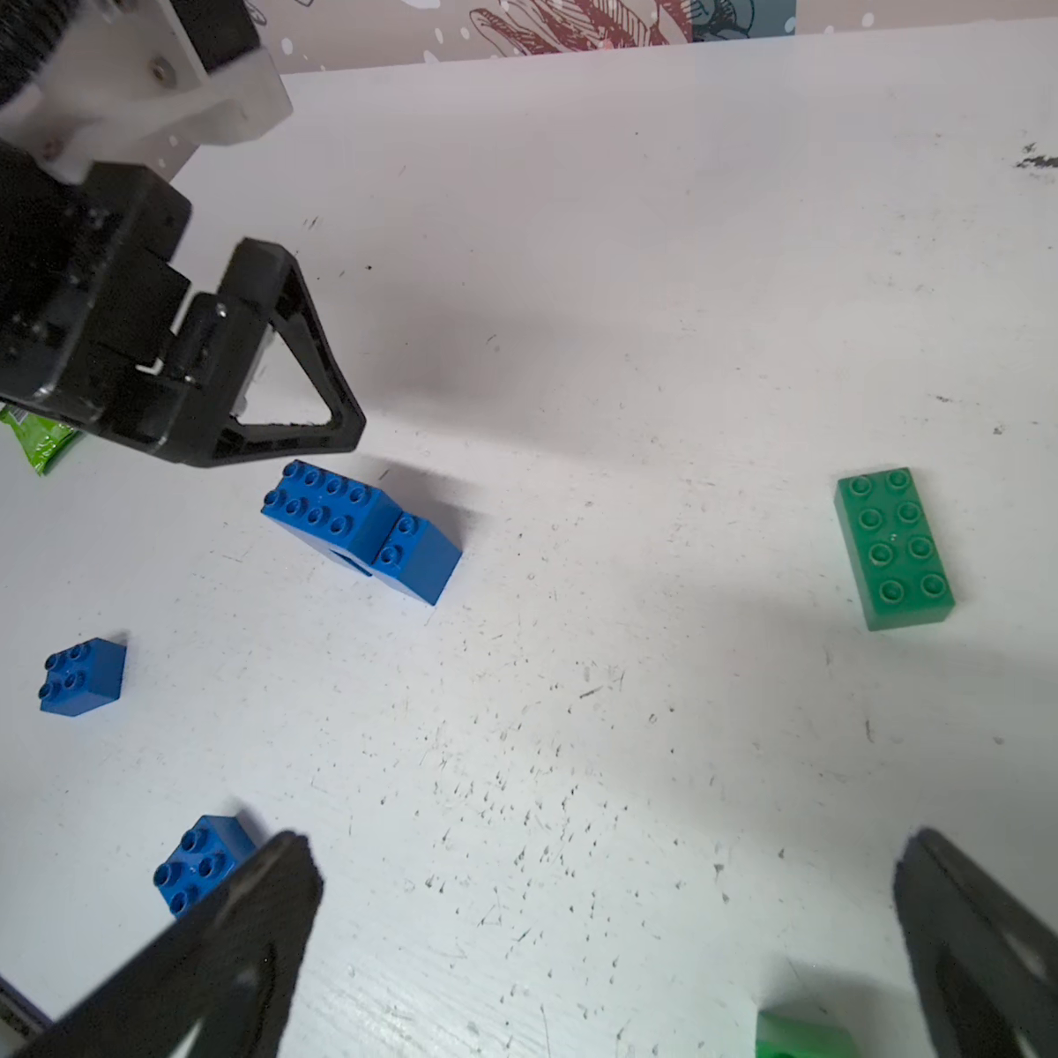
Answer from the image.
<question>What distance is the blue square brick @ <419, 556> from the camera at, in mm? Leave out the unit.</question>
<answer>302</answer>
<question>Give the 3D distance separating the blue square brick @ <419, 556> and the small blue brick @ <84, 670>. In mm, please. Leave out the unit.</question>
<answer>213</answer>
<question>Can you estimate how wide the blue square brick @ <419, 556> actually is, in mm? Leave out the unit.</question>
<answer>39</answer>
